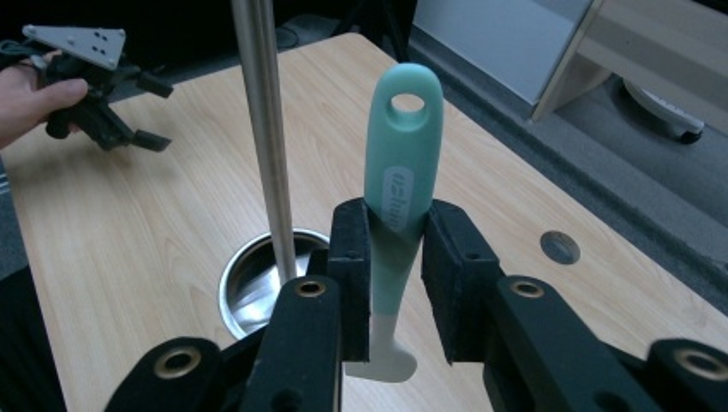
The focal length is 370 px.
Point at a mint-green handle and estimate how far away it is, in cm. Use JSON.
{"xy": [406, 133], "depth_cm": 8.5}
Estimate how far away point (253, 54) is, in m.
0.179
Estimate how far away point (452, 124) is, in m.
0.590
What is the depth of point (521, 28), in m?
1.429
